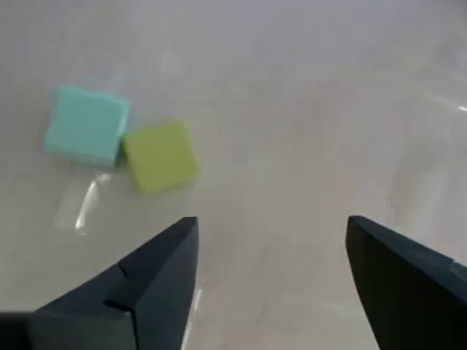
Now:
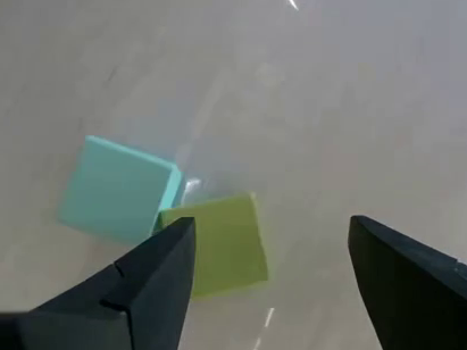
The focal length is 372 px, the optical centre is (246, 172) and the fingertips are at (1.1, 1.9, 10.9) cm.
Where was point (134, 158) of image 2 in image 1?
[98, 101]
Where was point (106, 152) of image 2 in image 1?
[78, 99]
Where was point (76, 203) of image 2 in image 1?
[59, 135]
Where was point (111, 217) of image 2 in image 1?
[85, 143]
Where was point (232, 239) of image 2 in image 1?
[169, 150]
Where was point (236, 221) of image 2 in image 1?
[172, 139]
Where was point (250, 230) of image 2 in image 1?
[182, 145]
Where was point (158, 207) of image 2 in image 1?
[117, 133]
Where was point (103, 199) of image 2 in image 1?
[78, 131]
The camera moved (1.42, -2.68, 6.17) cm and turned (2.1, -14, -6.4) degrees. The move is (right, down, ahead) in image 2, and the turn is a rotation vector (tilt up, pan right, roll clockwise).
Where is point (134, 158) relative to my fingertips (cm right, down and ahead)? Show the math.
In image 1: (98, 101)
Lens distortion: small
Without the rotation = (98, 101) rotated by (-2.1, 14, 6.4) degrees = (203, 109)
Disparity in x = 203 - 134 = 69 px
Pixels from centre = 203 - 246 = -43 px
Depth = (focal length * move right - pixels from centre * move ahead) / disparity = (372 * 1.42 - (-43) * 6.17) / 69 = (528.24 - (-265.31)) / 69 = 793.55 / 69 = 11.5 cm
Right of the camera = (x - centre x) * depth / focal length = (134 - 246) * 11.5 / 372 = -3.5 cm
Down from the camera = (y - centre y) * depth / focal length = (158 - 172) * 11.5 / 372 = -0.4 cm
From the fingertips = (right, down, depth) - fingertips = (-3.5, -0.4, 11.5) - (1.1, 1.9, 10.9) = (-4.6, -2.3, 0.6) cm
Would closing now pinch that exact spot? no
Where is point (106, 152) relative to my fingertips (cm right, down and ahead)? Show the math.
In image 1: (78, 99)
Lens distortion: small
Without the rotation = (78, 99) rotated by (-2.1, 14, 6.4) degrees = (186, 106)
Disparity in x = 186 - 106 = 80 px
Pixels from centre = 186 - 246 = -60 px
Depth = (focal length * move right - pixels from centre * move ahead) / disparity = (372 * 1.42 - (-60) * 6.17) / 80 = (528.24 - (-370.2)) / 80 = 898.44 / 80 = 11.2 cm
Right of the camera = (x - centre x) * depth / focal length = (106 - 246) * 11.2 / 372 = -4.2 cm
Down from the camera = (y - centre y) * depth / focal length = (152 - 172) * 11.2 / 372 = -0.6 cm
From the fingertips = (right, down, depth) - fingertips = (-4.2, -0.6, 11.2) - (1.1, 1.9, 10.9) = (-5.3, -2.5, 0.3) cm
Would closing now pinch that exact spot? no
